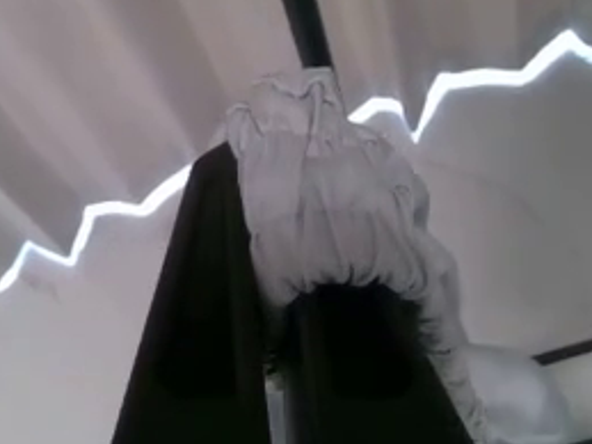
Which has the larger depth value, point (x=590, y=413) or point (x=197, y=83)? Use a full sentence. Of point (x=590, y=413) and point (x=197, y=83), the more distant from the viewpoint is point (x=197, y=83).
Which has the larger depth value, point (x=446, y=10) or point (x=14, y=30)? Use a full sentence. Of point (x=446, y=10) and point (x=14, y=30), the more distant from the viewpoint is point (x=446, y=10).
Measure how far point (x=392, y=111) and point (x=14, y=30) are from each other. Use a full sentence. The vector from point (x=392, y=111) to point (x=14, y=30) has a length of 2.6 ft.
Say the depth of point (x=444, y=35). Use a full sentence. The scene depth at point (x=444, y=35) is 4.8 ft.
